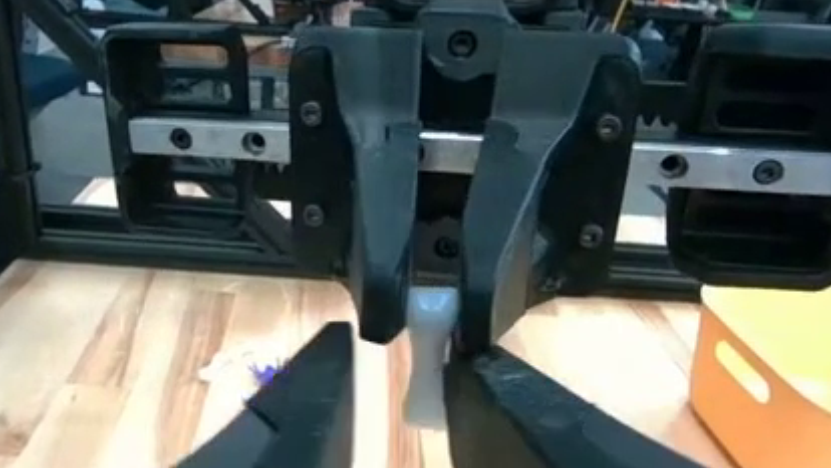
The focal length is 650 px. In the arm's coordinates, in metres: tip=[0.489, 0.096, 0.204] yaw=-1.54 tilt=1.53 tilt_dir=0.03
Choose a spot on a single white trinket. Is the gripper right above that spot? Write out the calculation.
Single white trinket: pixel (430, 312)
Spot straight below the gripper: (410, 358)
Gap right in the image ~ 0.001 m
Gap up in the image ~ -0.003 m
Image right, in the arm's axes = (cos(yaw), sin(yaw)) = (cos(-1.54), sin(-1.54)) = (0.031, -1.000)
Image up, in the arm's axes = (-sin(yaw), cos(yaw)) = (1.000, 0.031)
Move = gap right * image right + gap up * image up = 0.001 * (0.031, -1.000) + (-0.003) * (1.000, 0.031) = (-0.003, -0.001) m
Goal = tip + move = (0.489, 0.096) + (-0.003, -0.001) = (0.486, 0.095) m
Distance to move = sqrt((-0.003)**2 + (-0.001)**2) = 0.003 m
Lined up (within 0.02 m)? 0.003 < 0.02, so yes
